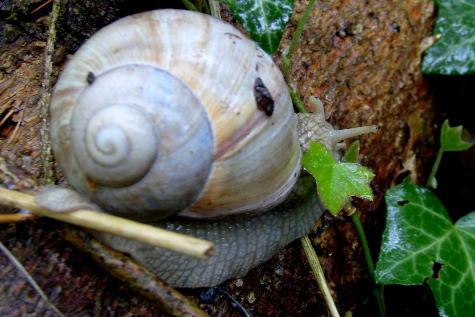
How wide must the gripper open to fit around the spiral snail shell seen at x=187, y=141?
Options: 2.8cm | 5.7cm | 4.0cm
4.0cm

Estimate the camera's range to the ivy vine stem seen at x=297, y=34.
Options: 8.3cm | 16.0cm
8.3cm

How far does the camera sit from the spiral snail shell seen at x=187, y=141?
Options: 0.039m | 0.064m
0.064m

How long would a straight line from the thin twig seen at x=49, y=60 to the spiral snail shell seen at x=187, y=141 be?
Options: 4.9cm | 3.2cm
3.2cm

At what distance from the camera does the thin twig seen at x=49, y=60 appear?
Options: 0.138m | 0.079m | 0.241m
0.079m

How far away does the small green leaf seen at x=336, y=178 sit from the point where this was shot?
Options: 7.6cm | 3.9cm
7.6cm

